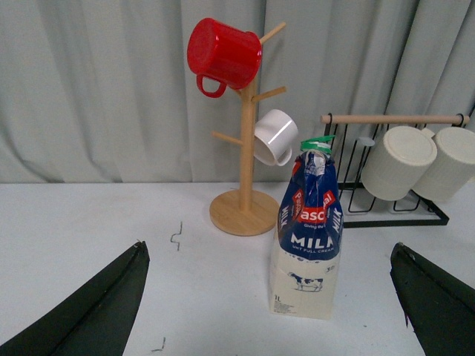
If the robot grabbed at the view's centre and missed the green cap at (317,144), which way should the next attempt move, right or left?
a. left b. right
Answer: b
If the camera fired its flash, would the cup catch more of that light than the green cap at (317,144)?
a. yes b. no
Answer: b
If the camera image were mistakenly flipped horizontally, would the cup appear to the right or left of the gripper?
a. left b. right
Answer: a
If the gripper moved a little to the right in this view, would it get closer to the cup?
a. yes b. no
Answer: a
